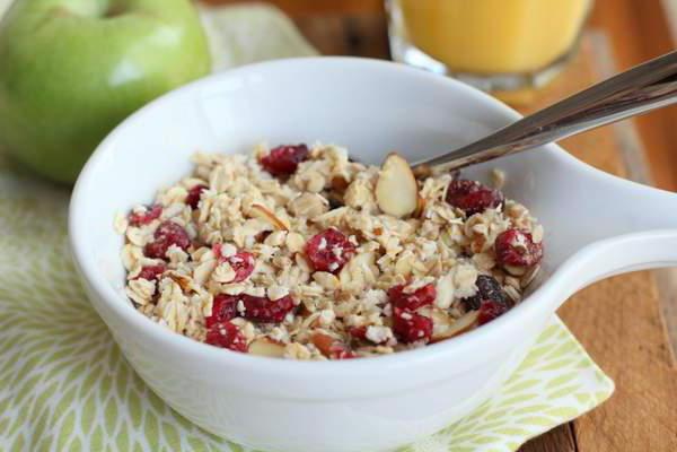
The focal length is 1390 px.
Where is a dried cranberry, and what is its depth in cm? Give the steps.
Location: (473, 197)
Edge pixels: (447, 192), (502, 201)
Span in the image = sqrt((502 - 447)**2 + (201 - 192)**2) = 56 px
Actual span ~ 1.7 cm
Depth = focal length * actual span / span in the image = 1390 * 1.7 / 56 = 42.2 cm
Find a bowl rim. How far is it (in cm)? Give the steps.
Location: (289, 364)
Edge pixels: (72, 233), (573, 264)
Span in the image = sqrt((573 - 72)**2 + (264 - 233)**2) = 502 px
Actual span ~ 12.5 cm
Depth = focal length * actual span / span in the image = 1390 * 12.5 / 502 = 34.6 cm
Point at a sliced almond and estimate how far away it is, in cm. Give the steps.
Location: (396, 188)
Edge pixels: (393, 153), (399, 217)
Span in the image = sqrt((399 - 393)**2 + (217 - 153)**2) = 64 px
Actual span ~ 1.9 cm
Depth = focal length * actual span / span in the image = 1390 * 1.9 / 64 = 41.3 cm
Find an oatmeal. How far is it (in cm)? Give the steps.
Location: (325, 253)
Edge pixels: (122, 253), (542, 257)
Span in the image = sqrt((542 - 122)**2 + (257 - 253)**2) = 420 px
Actual span ~ 11.8 cm
Depth = focal length * actual span / span in the image = 1390 * 11.8 / 420 = 39.1 cm
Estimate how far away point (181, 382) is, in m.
0.354
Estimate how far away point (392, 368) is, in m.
0.339
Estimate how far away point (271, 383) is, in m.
0.340
